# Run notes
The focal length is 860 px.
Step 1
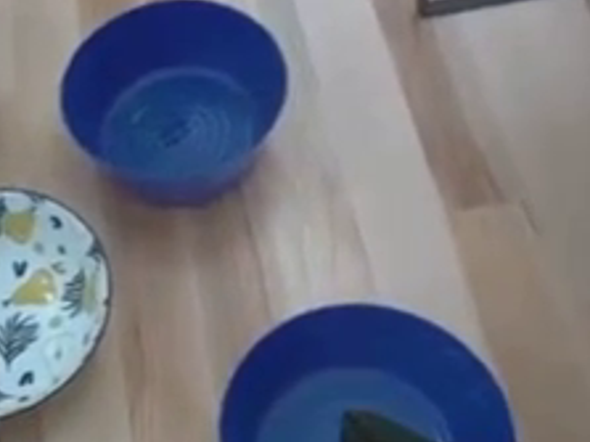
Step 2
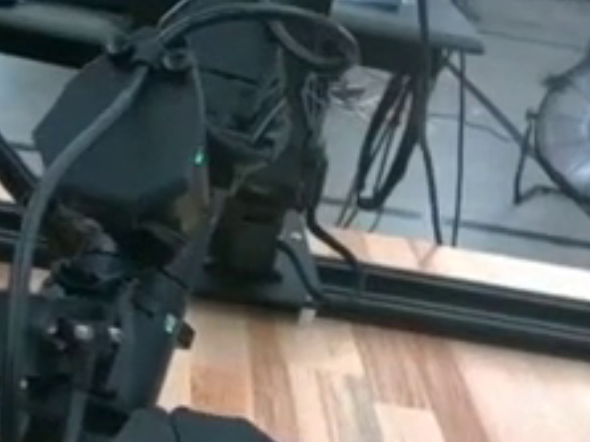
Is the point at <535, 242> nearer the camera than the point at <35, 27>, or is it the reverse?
the point at <35, 27>

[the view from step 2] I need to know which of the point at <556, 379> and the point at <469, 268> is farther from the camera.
the point at <469, 268>

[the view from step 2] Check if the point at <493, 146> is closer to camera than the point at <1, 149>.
no

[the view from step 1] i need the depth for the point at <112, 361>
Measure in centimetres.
41.1 cm

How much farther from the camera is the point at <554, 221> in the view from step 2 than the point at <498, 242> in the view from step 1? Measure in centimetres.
296.5 cm

